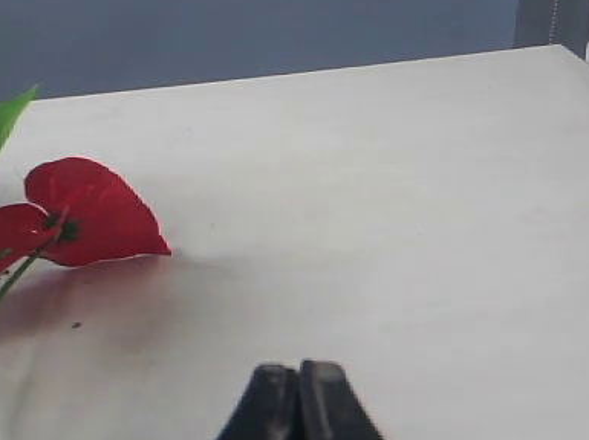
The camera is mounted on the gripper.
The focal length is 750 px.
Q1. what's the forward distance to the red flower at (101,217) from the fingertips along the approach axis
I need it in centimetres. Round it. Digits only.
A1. 28

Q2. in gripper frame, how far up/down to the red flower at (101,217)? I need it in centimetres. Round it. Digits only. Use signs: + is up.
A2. -7

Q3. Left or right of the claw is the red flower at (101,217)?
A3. left

